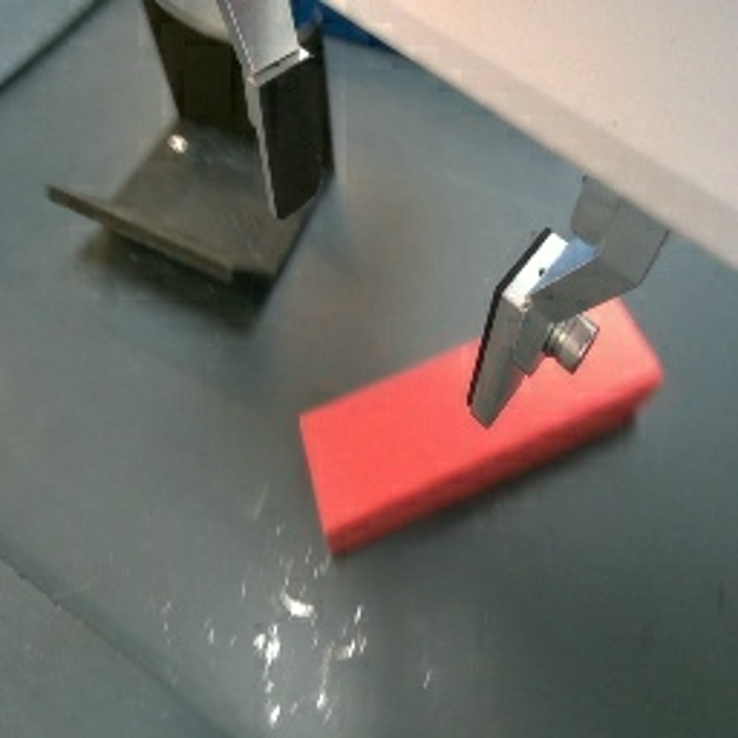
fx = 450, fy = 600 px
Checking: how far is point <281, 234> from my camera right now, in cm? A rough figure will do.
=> 26 cm
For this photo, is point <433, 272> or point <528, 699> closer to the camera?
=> point <528, 699>
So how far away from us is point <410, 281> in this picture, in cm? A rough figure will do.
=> 25 cm
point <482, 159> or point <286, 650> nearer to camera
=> point <286, 650>
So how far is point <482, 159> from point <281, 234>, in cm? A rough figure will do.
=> 13 cm
